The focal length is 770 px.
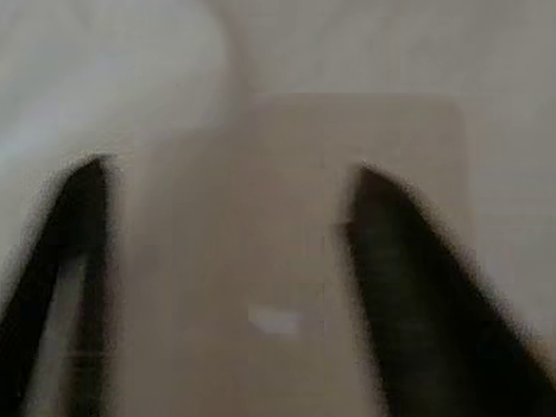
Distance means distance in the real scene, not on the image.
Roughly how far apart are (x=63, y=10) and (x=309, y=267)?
82 millimetres

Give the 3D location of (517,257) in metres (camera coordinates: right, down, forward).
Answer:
(0.062, 0.013, 0.214)

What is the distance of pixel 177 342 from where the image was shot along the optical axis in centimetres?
15.5

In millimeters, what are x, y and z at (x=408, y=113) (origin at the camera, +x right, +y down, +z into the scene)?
(31, -24, 198)

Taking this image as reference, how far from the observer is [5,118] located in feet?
0.52

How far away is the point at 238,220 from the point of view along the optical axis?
168 millimetres

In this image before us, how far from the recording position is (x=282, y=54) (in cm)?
18.5

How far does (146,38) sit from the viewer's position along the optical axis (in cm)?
17.3

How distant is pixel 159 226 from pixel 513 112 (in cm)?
10.8

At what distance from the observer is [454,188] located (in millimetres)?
202

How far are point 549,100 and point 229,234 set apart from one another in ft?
0.35

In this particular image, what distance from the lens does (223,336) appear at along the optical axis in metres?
0.16

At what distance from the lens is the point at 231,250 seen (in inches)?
6.51

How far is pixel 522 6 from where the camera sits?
0.22 meters

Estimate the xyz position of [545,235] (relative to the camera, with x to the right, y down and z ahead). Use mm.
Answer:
(71, 8, 220)
